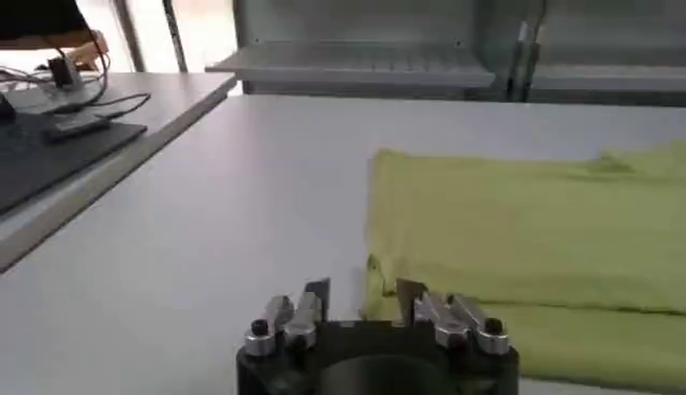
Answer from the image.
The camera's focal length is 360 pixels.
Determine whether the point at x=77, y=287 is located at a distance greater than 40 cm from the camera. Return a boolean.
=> False
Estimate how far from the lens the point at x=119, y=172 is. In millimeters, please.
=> Around 455 mm.
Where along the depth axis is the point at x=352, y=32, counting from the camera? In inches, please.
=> Around 53.9 in.
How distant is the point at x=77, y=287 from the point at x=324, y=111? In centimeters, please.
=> Around 43.4 cm.
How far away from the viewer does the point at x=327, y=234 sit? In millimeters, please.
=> Around 331 mm.
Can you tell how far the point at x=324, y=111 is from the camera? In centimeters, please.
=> Around 60.5 cm.
